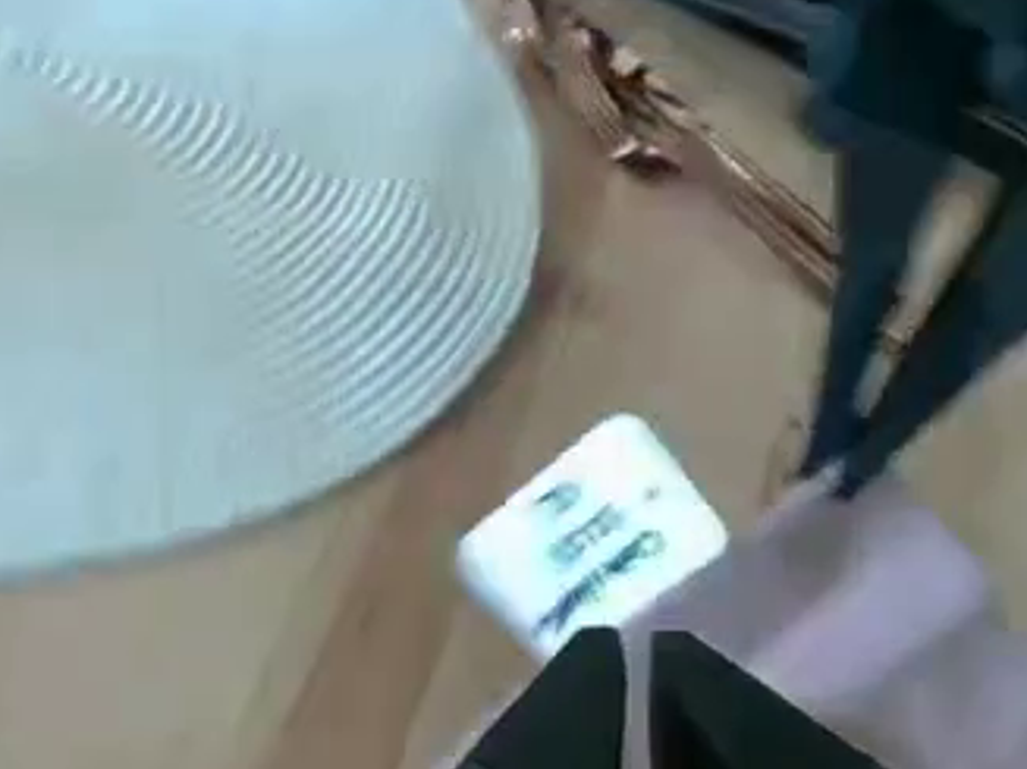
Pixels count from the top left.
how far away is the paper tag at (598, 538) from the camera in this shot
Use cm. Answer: I'd say 21.0 cm.
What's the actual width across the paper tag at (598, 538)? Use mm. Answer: Probably around 34 mm.
